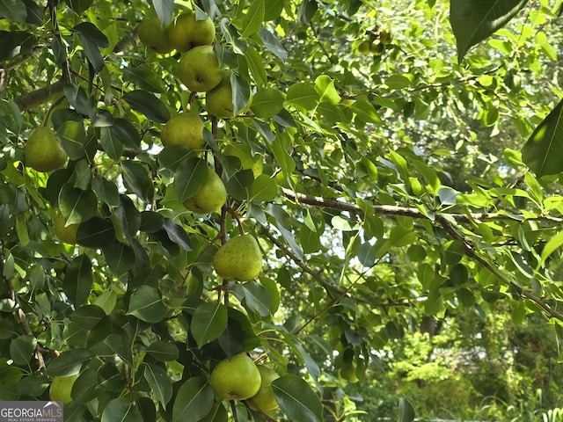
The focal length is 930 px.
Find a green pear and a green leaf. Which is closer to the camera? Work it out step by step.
Green pear: pixel (236, 378), depth: about 116.6 cm
Green leaf: pixel (78, 280), depth: about 136.6 cm
Depths: 116.6 < 136.6
Closer to the camera: green pear
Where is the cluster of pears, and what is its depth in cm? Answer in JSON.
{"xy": [193, 57], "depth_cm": 119.5}
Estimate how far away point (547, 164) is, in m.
0.83
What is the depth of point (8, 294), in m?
1.79
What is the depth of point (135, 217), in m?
1.29
